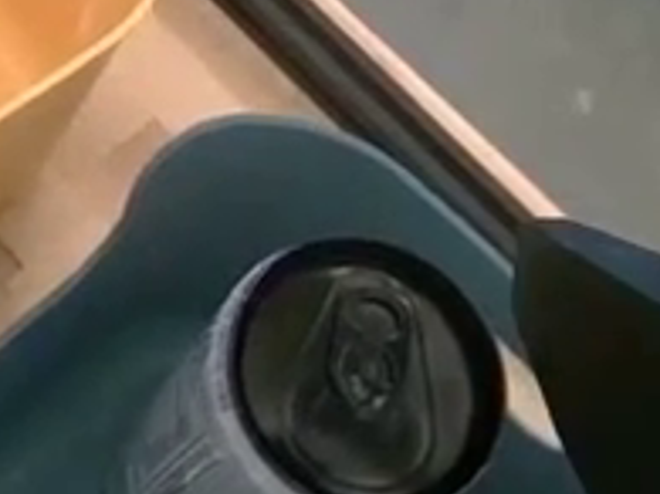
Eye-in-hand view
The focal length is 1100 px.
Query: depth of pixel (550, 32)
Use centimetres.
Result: 157
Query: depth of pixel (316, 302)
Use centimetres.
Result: 22
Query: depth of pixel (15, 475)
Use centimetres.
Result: 33
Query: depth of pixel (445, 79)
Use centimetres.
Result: 149
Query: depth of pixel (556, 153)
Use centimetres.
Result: 150
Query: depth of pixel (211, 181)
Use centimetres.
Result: 28
